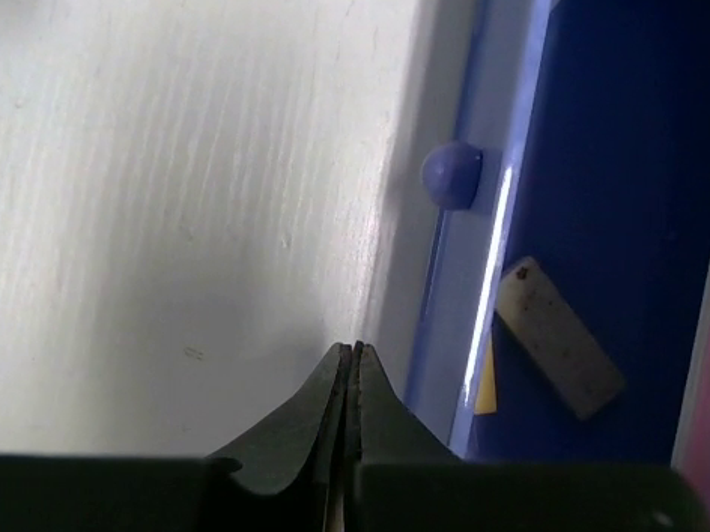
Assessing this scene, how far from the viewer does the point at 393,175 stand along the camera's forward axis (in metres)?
0.202

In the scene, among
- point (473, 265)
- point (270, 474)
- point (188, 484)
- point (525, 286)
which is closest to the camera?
point (188, 484)

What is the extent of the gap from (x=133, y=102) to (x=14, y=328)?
8.4 cm

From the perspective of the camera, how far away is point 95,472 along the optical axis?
0.111 ft

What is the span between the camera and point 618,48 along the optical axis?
0.204 m

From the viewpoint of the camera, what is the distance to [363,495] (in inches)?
1.28

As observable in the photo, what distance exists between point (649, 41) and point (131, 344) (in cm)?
20.6

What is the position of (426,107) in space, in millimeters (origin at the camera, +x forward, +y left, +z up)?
(202, -24, 54)

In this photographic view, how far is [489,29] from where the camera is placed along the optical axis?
186mm

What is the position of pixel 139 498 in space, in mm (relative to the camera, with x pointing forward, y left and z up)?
(33, 12, -13)

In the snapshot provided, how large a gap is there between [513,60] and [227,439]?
148 mm

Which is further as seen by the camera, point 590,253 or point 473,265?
point 590,253

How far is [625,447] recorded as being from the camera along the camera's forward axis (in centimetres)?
19.8

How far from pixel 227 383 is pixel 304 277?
4.5cm

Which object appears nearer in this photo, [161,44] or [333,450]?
[333,450]

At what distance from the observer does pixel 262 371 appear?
20.0 centimetres

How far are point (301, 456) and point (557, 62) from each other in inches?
6.90

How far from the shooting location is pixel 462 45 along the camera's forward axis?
0.202m

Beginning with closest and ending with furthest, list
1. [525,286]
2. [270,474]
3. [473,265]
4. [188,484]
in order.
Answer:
[188,484] → [270,474] → [473,265] → [525,286]

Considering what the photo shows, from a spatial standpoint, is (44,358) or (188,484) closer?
(188,484)

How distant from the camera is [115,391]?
7.81 inches

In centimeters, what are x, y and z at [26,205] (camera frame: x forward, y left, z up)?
(19.7, 10.8, 2.0)

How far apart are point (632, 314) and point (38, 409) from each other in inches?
8.08
